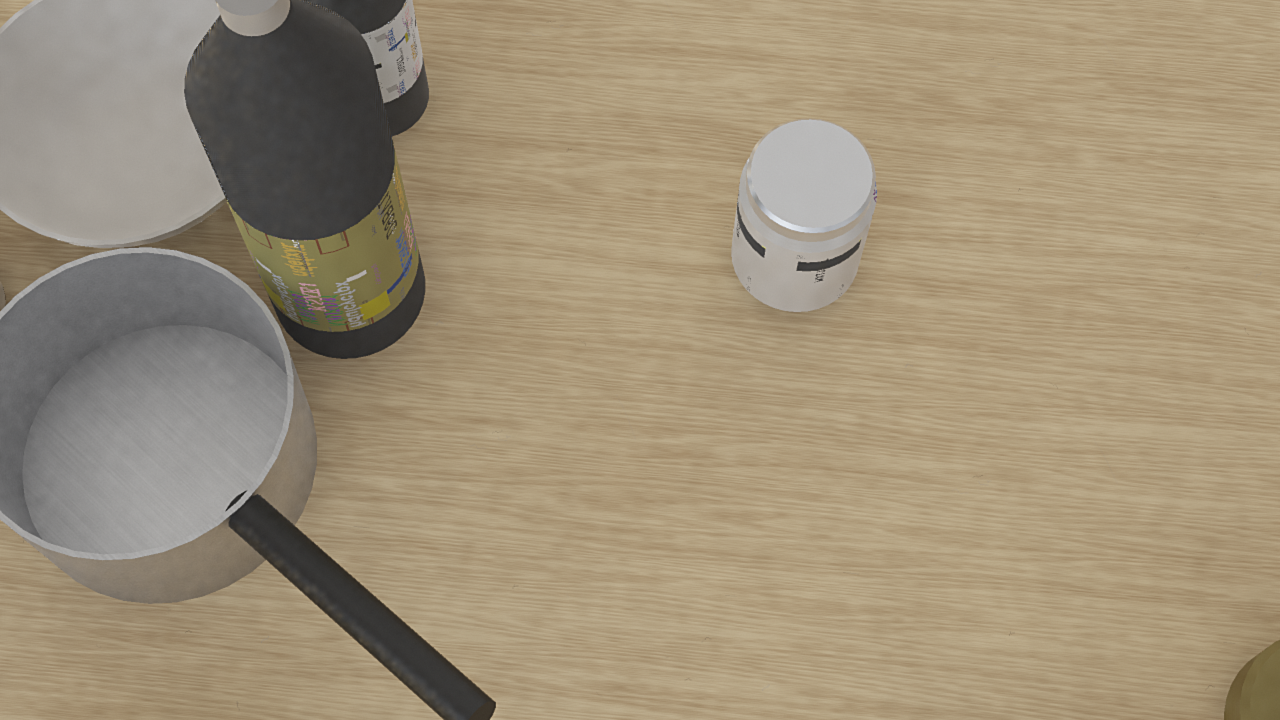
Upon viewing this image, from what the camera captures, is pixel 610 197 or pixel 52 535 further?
pixel 610 197

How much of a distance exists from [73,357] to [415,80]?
250 mm

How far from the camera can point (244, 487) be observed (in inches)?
39.98

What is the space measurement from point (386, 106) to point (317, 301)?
0.501 ft

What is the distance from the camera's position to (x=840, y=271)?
101.9cm

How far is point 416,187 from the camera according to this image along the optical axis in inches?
42.92

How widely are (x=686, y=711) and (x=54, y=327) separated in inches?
15.70

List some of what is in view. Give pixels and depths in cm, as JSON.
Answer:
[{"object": "bottle", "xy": [309, 171], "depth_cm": 84.4}, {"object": "bowl", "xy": [103, 121], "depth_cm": 110.0}]

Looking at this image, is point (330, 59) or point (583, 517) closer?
point (330, 59)

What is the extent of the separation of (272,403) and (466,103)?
0.722ft

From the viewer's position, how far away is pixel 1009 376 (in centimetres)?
104.8

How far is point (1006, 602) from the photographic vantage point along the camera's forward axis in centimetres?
99.9

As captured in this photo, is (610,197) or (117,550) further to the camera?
(610,197)

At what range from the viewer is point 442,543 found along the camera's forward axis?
100.9cm

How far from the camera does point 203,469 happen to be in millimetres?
1019

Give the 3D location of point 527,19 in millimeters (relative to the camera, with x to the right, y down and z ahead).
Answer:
(-69, -209, 1134)

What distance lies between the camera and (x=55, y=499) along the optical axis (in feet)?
3.320

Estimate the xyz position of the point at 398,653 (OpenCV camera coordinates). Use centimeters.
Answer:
(-11.4, 13.8, 86.8)
